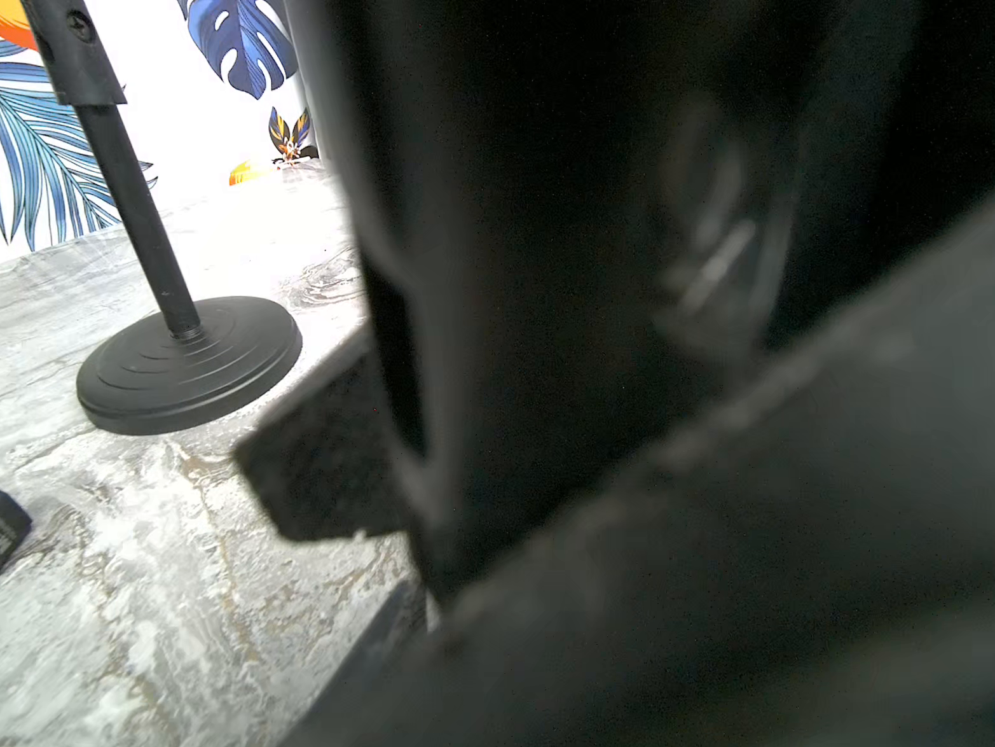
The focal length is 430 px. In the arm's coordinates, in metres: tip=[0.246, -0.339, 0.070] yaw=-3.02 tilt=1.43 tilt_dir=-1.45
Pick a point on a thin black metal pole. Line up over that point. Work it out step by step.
Thin black metal pole: pixel (98, 118)
Going straight down, the gripper lands at: (517, 710)
Gap right in the picture ~ -0.190 m
Gap up in the picture ~ 0.169 m
Picture right, in the arm's axes = (cos(yaw), sin(yaw)) = (cos(-3.02), sin(-3.02)) = (-0.993, -0.121)
Picture up, in the arm's axes = (-sin(yaw), cos(yaw)) = (0.121, -0.993)
Move = gap right * picture right + gap up * picture up = -0.190 * (-0.993, -0.121) + 0.169 * (0.121, -0.993) = (0.209, -0.145) m
Goal = tip + move = (0.246, -0.339) + (0.209, -0.145) = (0.455, -0.484) m
Length of the move = sqrt(0.209**2 + (-0.145)**2) = 0.254 m
Lined up before moving (within 0.02 m)? 0.254 >= 0.02, so no
